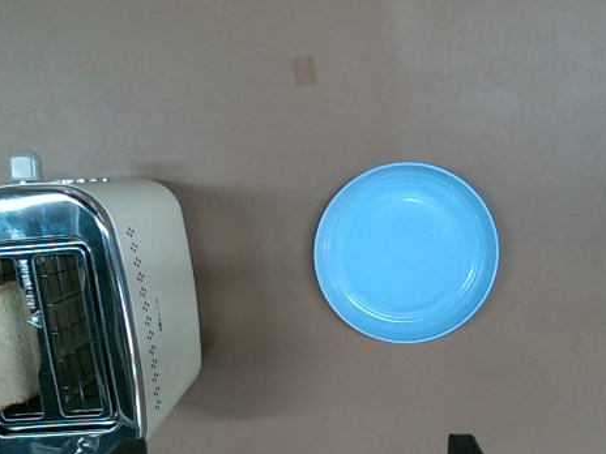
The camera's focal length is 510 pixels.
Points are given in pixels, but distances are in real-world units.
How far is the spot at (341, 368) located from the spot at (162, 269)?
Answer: about 23.8 cm
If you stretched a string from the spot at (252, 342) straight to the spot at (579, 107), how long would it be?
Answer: about 44.4 cm
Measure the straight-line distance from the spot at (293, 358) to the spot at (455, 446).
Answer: about 46.3 cm
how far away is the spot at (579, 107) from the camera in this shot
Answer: about 52.5 cm
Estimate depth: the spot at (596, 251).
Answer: about 53.9 cm
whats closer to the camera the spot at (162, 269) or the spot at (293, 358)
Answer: the spot at (162, 269)
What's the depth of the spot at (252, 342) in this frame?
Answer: about 59.2 cm
